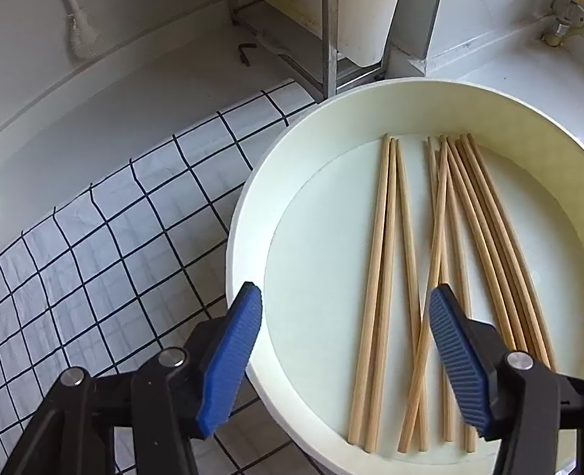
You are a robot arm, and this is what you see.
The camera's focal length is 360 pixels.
Q: please estimate depth for the surface at (295, 48)
A: 14.0 inches from the camera.
Q: Report the depth value at the surface at (374, 392).
A: Its depth is about 8.2 inches.
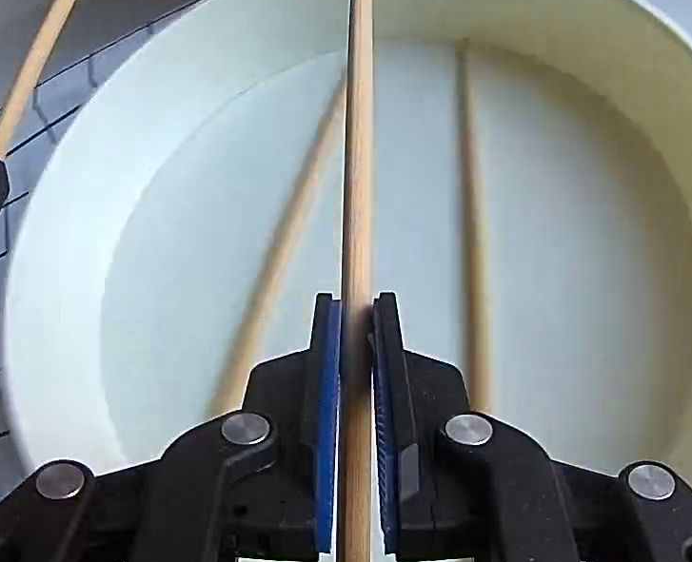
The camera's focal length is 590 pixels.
Q: please estimate depth for the surface at (103, 188)
A: 10.3 inches from the camera.
Q: Report the depth value at the surface at (145, 297).
A: Its depth is about 10.2 inches.
